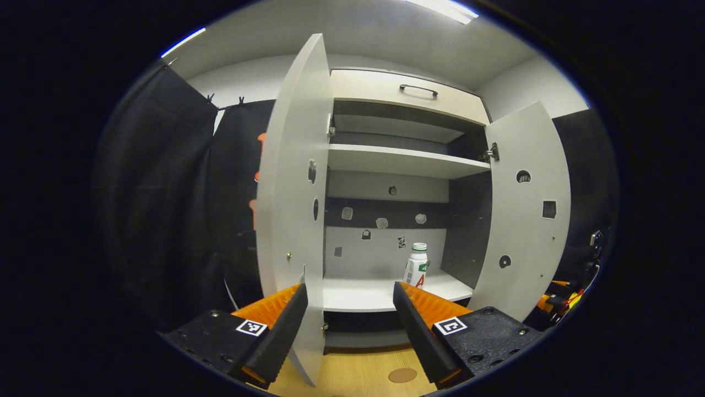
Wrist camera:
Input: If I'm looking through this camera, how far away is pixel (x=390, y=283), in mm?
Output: 555 millimetres
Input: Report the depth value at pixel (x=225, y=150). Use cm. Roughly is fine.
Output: 80 centimetres
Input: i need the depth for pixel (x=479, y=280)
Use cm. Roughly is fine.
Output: 38 centimetres
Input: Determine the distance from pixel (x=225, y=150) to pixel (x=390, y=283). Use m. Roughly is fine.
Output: 1.13 metres
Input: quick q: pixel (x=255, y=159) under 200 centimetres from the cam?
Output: yes
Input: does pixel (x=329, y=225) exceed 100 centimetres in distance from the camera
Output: no
